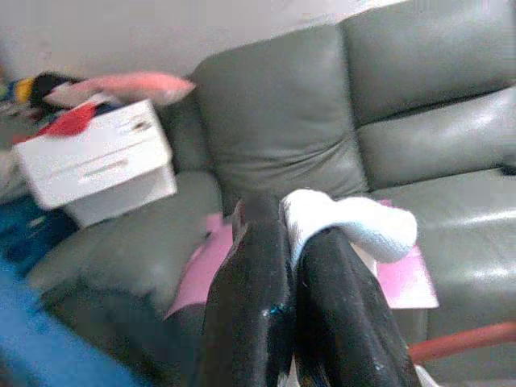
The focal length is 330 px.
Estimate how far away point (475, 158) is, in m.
0.970
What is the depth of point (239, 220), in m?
0.081
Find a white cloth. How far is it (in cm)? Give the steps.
Position in the image: (384, 230)
Opposite edges: (287, 227), (416, 224)
Apparent size = sqrt((416 - 287)^2 + (227 - 224)^2) = 129 px
Actual size: about 3.3 cm
Distance from the camera = focal length * actual size / apparent size = 330 * 3.3 / 129 = 8.4 cm
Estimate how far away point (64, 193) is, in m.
0.844
